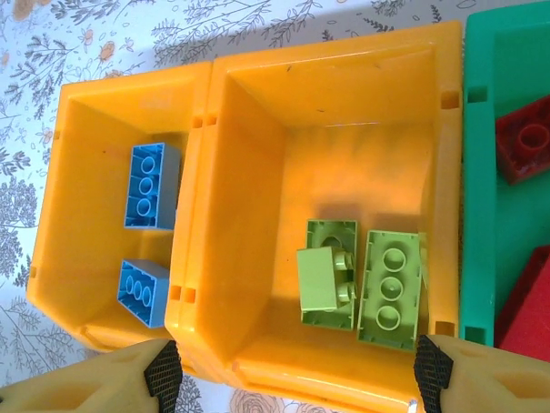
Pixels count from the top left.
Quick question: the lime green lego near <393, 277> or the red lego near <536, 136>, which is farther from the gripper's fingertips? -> the red lego
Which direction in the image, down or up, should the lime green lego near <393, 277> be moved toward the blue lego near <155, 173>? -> up
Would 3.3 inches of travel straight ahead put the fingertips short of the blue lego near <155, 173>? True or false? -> true
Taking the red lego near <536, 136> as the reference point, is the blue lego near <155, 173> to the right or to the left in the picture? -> left
